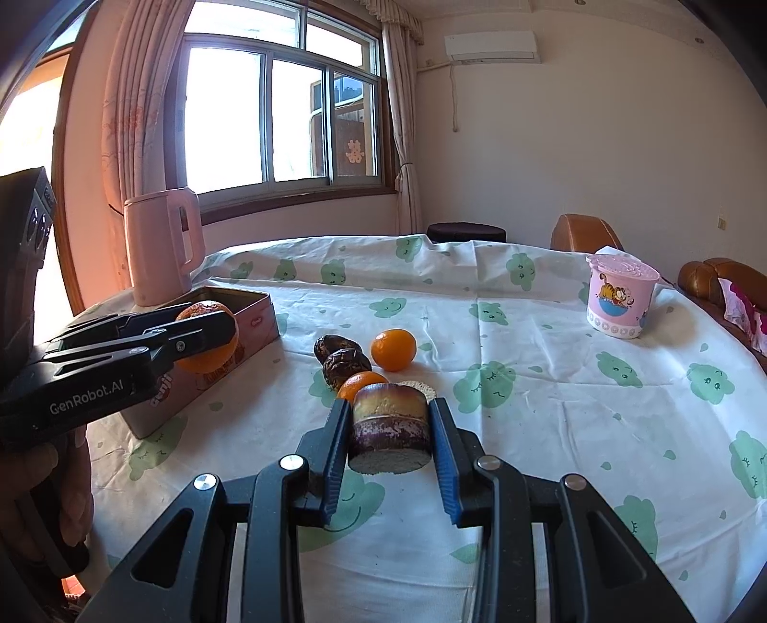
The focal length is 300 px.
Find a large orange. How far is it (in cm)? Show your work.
Pixel: (392, 349)
Opposite edges: (378, 365), (409, 333)
Apparent size = sqrt((409 - 378)^2 + (365 - 333)^2) = 45 px
Actual size ≈ 3.8 cm
Distance from the camera = focal length * actual size / apparent size = 300 * 3.8 / 45 = 25.3 cm
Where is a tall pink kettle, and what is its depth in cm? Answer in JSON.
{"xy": [161, 267], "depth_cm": 42.7}
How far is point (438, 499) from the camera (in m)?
0.139
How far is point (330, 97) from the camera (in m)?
1.502
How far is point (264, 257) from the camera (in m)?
0.496
